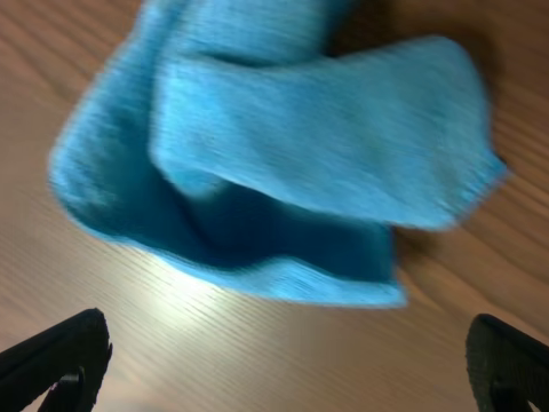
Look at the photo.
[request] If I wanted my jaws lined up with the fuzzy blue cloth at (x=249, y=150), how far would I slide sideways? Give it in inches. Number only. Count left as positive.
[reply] +0.7
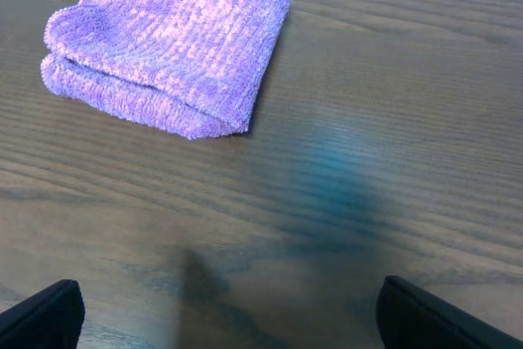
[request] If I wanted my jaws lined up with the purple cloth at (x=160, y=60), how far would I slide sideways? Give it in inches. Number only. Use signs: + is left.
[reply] +1.7
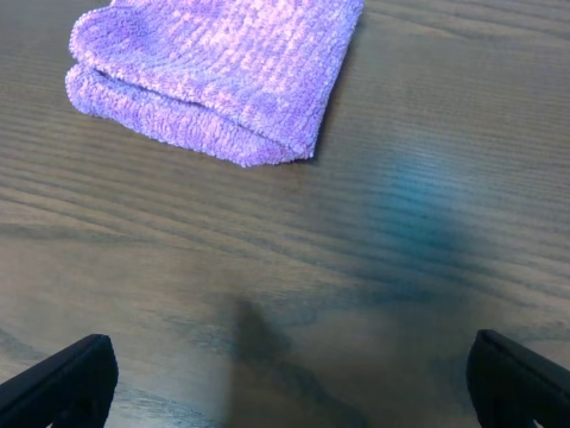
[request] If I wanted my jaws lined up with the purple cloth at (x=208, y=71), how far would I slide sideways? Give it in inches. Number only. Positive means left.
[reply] +1.7
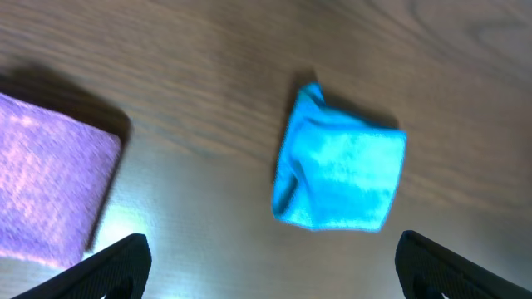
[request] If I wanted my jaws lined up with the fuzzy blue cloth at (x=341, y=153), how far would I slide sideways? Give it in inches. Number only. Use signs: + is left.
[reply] -3.1
